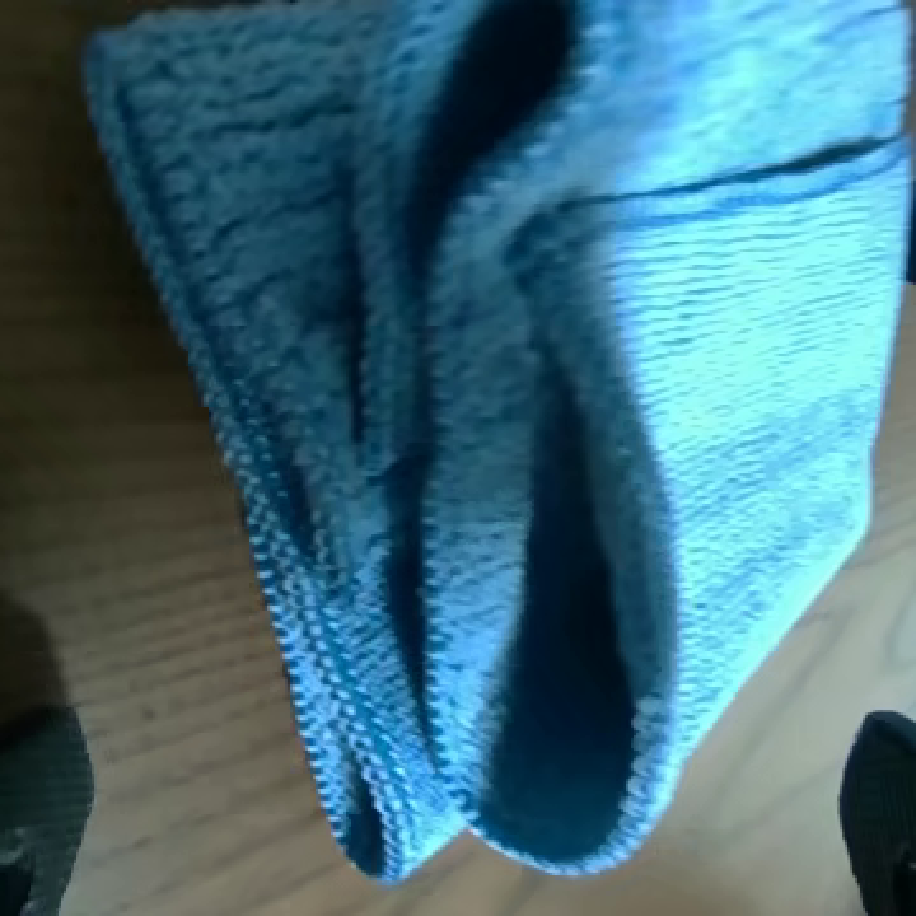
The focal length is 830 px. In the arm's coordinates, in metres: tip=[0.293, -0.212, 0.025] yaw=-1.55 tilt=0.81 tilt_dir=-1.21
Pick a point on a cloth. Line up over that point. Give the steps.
Cloth: pixel (517, 217)
Going straight down, the gripper lands at: (372, 706)
Error right in the image ≈ 0.016 m
Error up in the image ≈ 0.061 m
Image right, in the arm's axes = (cos(yaw), sin(yaw)) = (cos(-1.55), sin(-1.55)) = (0.021, -1.000)
Image up, in the arm's axes = (-sin(yaw), cos(yaw)) = (1.000, 0.021)
Move = error right × image right + error up × image up = 0.016 × (0.021, -1.000) + 0.061 × (1.000, 0.021) = (0.061, -0.015) m
New position = tip + move = (0.293, -0.212) + (0.061, -0.015) = (0.354, -0.227) m
Distance to move = √(0.061² + (-0.015)²) = 0.063 m
Already lined up (within 0.02 m)? 0.063 ≥ 0.02, so no
